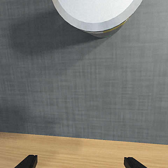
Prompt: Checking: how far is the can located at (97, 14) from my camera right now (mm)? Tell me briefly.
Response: Estimated at 83mm.

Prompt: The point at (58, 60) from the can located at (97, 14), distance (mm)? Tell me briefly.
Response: That's roughly 154mm.

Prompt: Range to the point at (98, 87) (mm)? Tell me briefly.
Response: It's 232mm away.

